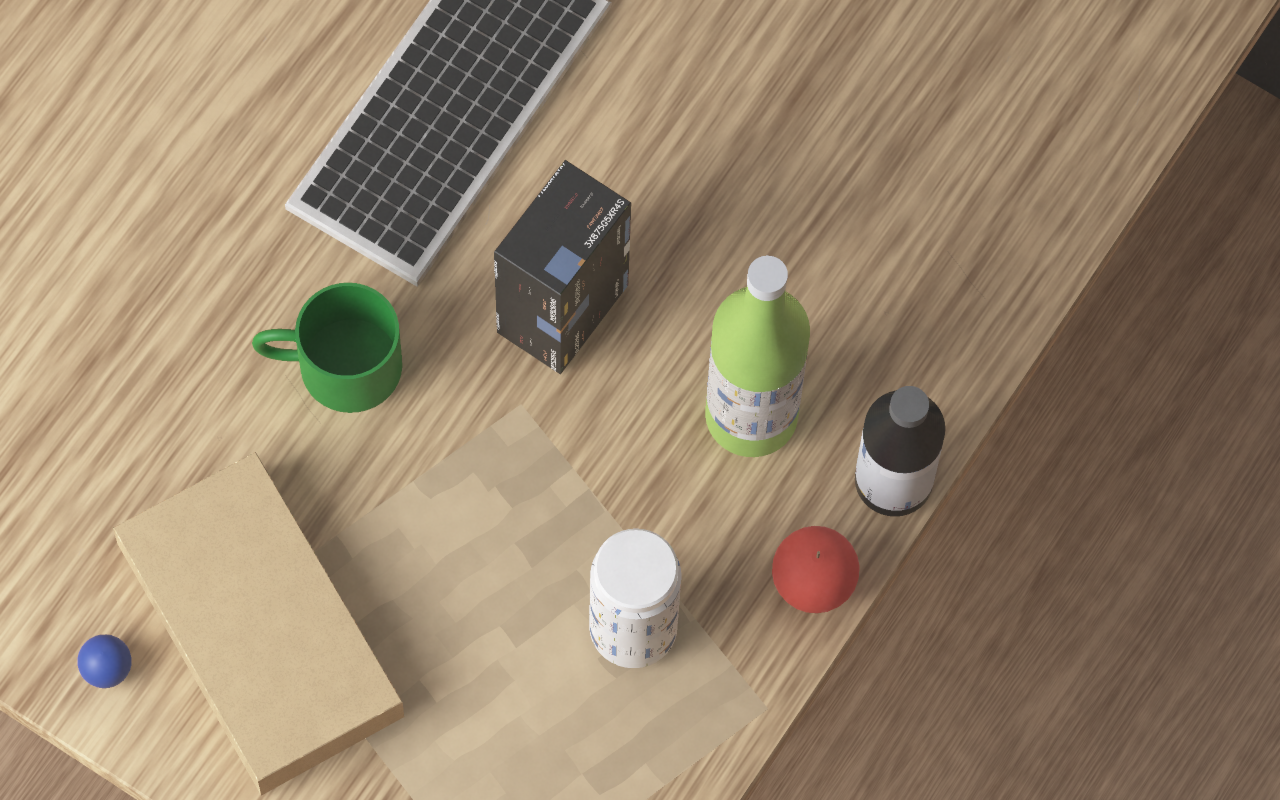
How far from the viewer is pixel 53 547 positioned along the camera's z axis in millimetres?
3569

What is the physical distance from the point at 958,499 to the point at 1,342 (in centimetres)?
111.5

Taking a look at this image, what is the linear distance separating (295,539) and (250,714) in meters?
0.148

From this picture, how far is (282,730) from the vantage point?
11.396ft

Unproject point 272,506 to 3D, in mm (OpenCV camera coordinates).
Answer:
(-293, 85, 3539)

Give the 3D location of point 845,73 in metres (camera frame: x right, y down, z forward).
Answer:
(0.173, -0.274, 3.728)

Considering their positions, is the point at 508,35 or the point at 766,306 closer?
the point at 766,306

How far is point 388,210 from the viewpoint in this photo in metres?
3.659

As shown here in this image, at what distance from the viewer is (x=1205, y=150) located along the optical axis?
14.732 feet

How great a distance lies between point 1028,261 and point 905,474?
0.271 m

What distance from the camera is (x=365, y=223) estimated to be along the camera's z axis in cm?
365.4

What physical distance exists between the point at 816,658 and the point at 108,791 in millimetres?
961

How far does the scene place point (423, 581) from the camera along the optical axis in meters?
3.564

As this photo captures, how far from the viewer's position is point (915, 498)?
11.675 ft

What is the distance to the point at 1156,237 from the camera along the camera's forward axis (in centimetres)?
445.6

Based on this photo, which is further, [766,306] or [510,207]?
[510,207]

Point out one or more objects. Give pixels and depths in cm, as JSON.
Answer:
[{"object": "jar", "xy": [634, 598], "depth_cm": 340.0}, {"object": "bottle", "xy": [757, 363], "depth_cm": 342.2}]
